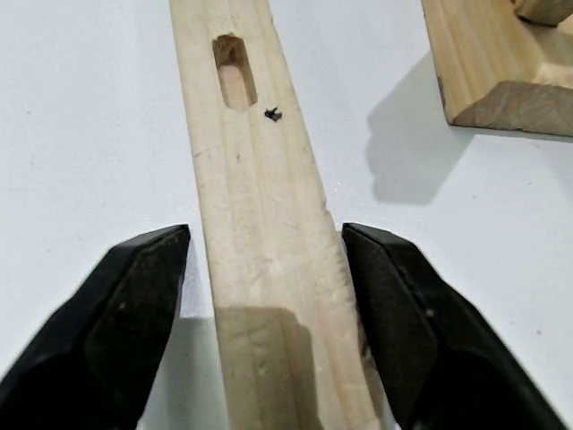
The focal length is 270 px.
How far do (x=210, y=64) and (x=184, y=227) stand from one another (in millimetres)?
58

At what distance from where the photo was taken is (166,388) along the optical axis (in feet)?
0.280

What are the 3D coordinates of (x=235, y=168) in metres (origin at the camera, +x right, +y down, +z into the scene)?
(-0.014, -0.017, 0.087)

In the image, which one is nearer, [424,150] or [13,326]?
[13,326]

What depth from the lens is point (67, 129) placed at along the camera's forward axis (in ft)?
0.365

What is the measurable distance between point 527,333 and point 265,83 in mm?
134

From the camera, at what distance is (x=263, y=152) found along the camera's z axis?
3.50 inches

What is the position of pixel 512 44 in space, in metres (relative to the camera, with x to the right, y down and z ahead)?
(0.097, -0.074, 0.111)

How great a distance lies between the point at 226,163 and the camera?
0.088m

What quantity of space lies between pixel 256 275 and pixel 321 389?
0.111 ft

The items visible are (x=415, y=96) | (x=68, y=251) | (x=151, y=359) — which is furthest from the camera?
(x=415, y=96)

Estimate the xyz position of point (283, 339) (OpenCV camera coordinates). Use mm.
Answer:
(1, 32, 73)

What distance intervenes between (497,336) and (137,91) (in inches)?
5.79

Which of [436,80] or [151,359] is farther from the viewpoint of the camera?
[436,80]

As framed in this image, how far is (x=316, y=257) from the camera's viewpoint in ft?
0.263

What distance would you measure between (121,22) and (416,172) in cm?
15.5

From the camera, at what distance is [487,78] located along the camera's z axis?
0.373 ft

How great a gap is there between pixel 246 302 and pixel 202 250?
0.034 metres

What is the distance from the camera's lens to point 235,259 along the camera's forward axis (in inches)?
3.13

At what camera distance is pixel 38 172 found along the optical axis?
10.5 centimetres

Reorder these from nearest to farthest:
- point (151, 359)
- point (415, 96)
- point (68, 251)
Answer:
point (151, 359), point (68, 251), point (415, 96)

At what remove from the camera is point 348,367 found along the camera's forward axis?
0.072 meters

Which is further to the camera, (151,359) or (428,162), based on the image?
(428,162)
